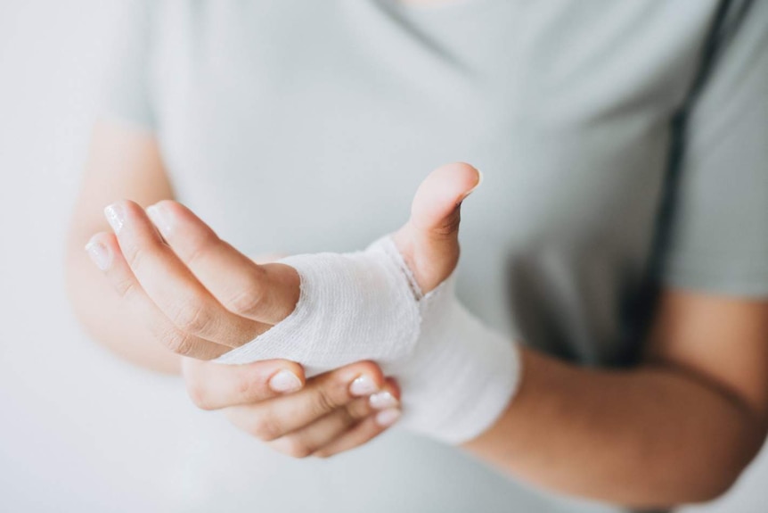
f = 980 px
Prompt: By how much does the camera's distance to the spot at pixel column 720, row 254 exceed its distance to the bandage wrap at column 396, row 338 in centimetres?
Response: Around 15.9 centimetres

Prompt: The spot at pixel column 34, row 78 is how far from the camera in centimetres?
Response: Around 59.2 centimetres

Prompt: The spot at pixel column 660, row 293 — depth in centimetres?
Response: Around 66.9 centimetres

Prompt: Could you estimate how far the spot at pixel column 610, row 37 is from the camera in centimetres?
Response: Around 58.5 centimetres

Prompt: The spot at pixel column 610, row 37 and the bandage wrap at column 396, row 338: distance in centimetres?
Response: Around 24.5 centimetres

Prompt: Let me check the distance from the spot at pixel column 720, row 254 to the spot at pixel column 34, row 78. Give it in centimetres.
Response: Around 43.7 centimetres

